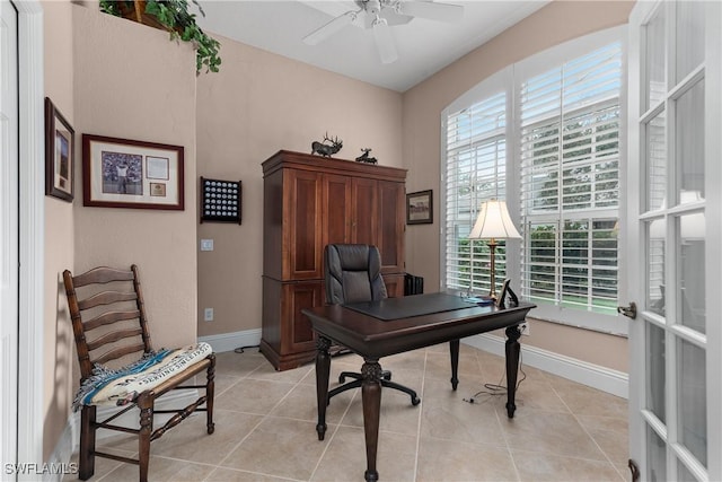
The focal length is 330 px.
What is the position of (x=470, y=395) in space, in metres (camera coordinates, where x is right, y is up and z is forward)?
(0.82, -1.15, 2.47)

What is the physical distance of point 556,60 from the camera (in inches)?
111

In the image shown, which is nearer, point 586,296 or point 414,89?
point 586,296

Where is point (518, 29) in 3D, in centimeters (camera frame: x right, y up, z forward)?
(147, 197, 311)

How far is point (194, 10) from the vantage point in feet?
9.75

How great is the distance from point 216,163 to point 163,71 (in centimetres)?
133

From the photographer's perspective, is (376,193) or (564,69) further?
(376,193)

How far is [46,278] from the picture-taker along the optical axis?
1463mm

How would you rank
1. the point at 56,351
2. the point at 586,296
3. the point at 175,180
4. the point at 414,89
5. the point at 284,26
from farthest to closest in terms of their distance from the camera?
the point at 414,89 > the point at 284,26 > the point at 586,296 > the point at 175,180 > the point at 56,351

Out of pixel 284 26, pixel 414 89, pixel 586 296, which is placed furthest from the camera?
pixel 414 89

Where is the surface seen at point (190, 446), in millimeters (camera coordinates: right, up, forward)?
(-949, -1140, 1847)

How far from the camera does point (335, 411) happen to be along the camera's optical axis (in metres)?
2.24

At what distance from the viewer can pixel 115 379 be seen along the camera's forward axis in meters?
1.56

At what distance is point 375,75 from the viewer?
163 inches

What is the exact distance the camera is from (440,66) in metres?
3.92

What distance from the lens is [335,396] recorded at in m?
2.47

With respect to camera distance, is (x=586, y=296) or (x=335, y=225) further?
(x=335, y=225)

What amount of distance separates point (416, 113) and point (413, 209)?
50.0 inches

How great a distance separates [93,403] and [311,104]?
342cm

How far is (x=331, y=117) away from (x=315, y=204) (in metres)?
1.45

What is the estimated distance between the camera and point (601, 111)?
2537mm

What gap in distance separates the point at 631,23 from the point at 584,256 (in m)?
1.74

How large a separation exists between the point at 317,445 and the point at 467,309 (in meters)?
1.16
